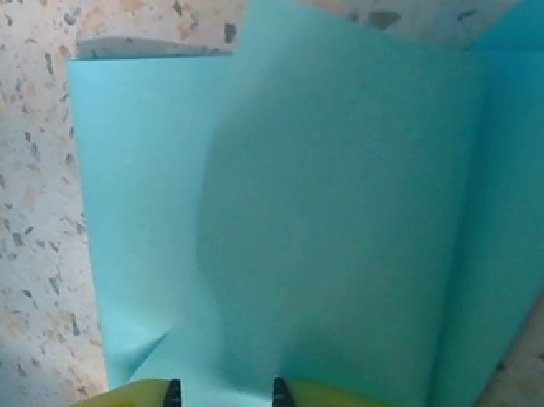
Compute the depth of the point at <86, 73> in camera coordinates. A rough figure will do. Spell it out.
ninety-nine millimetres
Camera distance of the point at <468, 150>? A rough figure will do. Spell it out.
seventy millimetres
the depth at the point at <122, 320>? A rough figure will do. Spell it out.
one hundred ten millimetres
Depth reading at the point at <206, 195>? A rough figure will do. Spell it out.
ninety-one millimetres
How far is the point at <493, 78> from the point at <122, 320>? A rough figure will do. Spell it out.
seventy-two millimetres
I'm wondering how far the point at <391, 114> is from the point at <468, 150>. A rough figure will do. Spell it out.
nine millimetres
Estimate depth: the point at <422, 104>. A rough figure will do. Spell it out.
seventy millimetres
